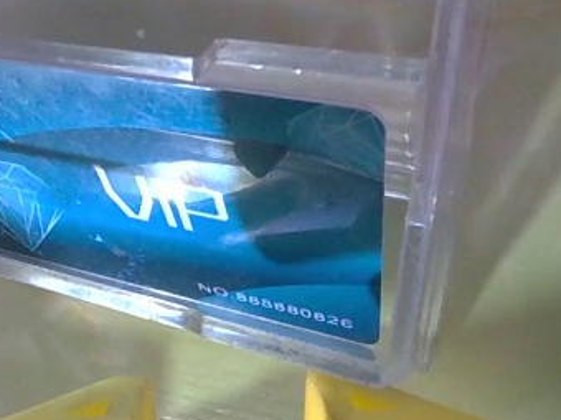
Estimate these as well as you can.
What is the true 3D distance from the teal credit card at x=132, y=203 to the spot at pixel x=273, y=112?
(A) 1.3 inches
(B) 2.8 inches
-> (A)
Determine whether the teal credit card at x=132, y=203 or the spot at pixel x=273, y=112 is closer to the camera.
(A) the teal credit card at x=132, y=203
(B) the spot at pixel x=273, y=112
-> (B)
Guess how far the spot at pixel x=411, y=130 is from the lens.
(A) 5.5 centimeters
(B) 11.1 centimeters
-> (B)
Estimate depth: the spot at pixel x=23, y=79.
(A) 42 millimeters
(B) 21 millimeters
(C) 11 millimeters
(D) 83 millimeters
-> (D)
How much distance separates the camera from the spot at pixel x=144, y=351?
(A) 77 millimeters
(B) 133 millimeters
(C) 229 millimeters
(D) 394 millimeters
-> (B)
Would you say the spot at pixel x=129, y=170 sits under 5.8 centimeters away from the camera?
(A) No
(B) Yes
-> (A)
